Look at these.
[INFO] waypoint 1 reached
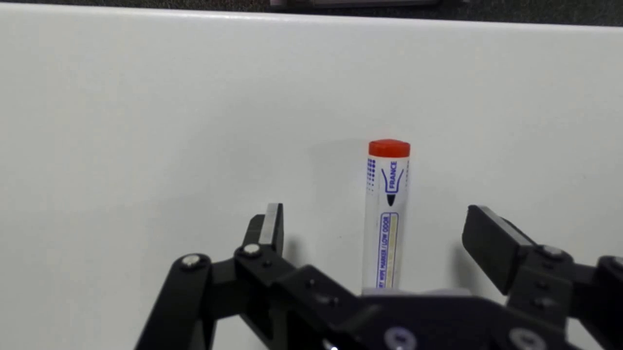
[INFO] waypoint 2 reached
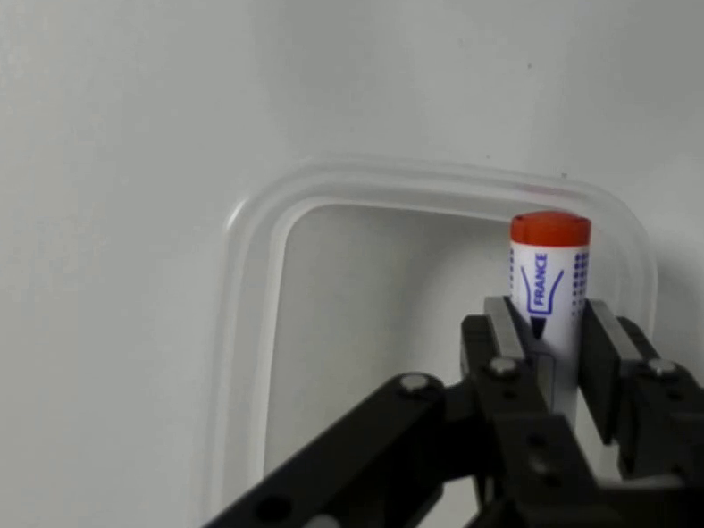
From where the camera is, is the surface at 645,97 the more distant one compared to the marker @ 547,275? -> yes
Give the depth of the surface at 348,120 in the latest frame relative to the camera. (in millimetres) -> Maybe 200 millimeters.
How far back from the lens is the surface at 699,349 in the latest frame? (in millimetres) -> 224 millimeters from the camera.
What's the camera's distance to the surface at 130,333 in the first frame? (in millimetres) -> Close to 201 millimeters.
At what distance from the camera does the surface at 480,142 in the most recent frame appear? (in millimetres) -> The depth is 205 millimeters.
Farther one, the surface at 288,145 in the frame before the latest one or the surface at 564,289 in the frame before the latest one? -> That's the surface at 288,145 in the frame before the latest one.
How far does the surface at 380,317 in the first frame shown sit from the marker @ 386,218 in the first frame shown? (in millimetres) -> About 94 millimeters.
